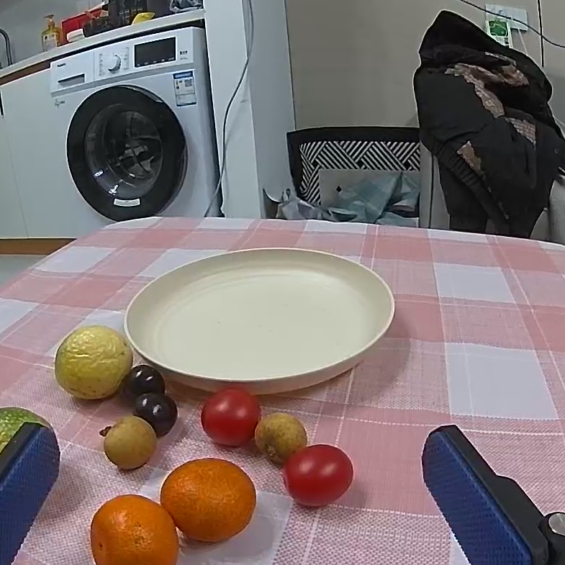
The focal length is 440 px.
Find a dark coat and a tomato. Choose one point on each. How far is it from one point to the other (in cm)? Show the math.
Dark coat: pixel (487, 127), depth ≈ 77.5 cm
Tomato: pixel (318, 474), depth ≈ 17.9 cm
Offset across the image ≈ 66.9 cm
Depth offset = 77.5 - 17.9 = 59.6 cm
Distance = √(offset across the image² + depth offset²) = √(66.9² + 59.6²) = 89.6 cm
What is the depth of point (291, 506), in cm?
19.0
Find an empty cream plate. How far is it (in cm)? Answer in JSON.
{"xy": [163, 343], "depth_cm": 32.2}
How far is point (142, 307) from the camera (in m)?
0.339
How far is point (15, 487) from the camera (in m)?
0.082
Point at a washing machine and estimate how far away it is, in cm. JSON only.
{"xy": [134, 142], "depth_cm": 154.0}
